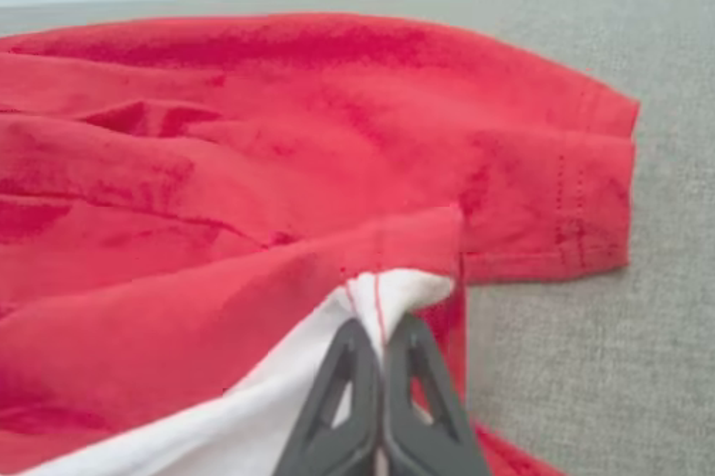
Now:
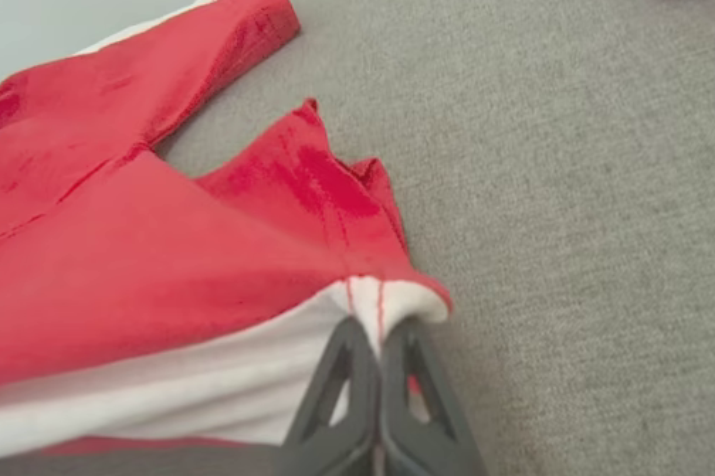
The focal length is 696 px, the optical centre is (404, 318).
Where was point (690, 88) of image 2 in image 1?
out of view
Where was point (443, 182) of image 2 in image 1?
out of view
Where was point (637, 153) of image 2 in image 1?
out of view
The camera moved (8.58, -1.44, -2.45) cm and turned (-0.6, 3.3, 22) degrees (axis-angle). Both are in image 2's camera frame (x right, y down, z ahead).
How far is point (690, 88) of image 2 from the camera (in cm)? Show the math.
In image 1: out of view, so can't triangulate
Depth ≈ 20.1 cm
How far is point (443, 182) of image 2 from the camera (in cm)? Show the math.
In image 1: out of view, so can't triangulate
Depth ≈ 21.0 cm
